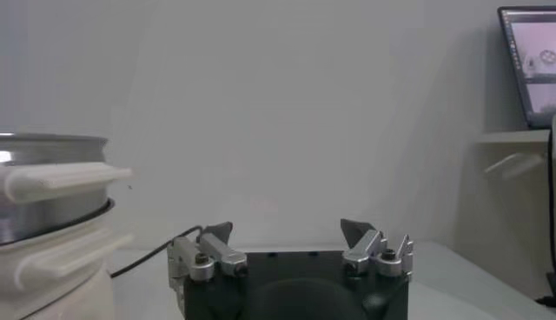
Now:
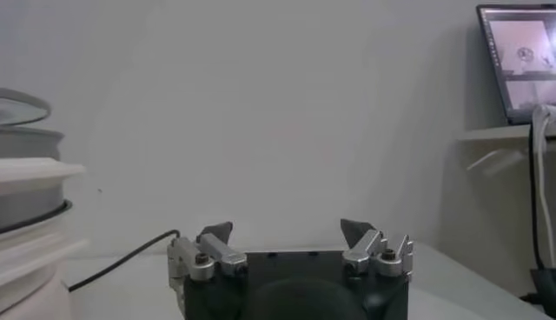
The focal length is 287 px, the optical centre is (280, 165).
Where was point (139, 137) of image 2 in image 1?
[165, 138]
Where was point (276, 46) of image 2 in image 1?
[296, 50]
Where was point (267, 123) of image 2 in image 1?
[286, 125]
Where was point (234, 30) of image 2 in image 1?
[256, 34]
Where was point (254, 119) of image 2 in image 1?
[274, 121]
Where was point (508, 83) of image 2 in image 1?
[529, 86]
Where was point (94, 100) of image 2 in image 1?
[123, 102]
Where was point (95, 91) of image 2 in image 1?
[124, 94]
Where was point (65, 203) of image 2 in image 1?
[109, 201]
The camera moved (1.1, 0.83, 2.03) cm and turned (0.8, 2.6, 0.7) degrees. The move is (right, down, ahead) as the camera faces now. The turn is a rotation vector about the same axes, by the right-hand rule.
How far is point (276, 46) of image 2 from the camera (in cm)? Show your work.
Same point in image 1: (296, 50)
Lens distortion: small
With the camera's turn undone = (296, 50) rotated by (-0.8, -2.6, -0.7) degrees = (282, 55)
Parallax in y = 55 − 46 = 9 px, too small to triangulate
Depth ≈ 54.3 cm
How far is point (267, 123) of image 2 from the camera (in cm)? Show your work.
Same point in image 1: (286, 125)
Lens distortion: small
With the camera's turn undone = (286, 125) rotated by (-0.8, -2.6, -0.7) degrees = (273, 129)
Parallax in x = 273 − 267 = 6 px, too small to triangulate
Depth ≈ 55.0 cm
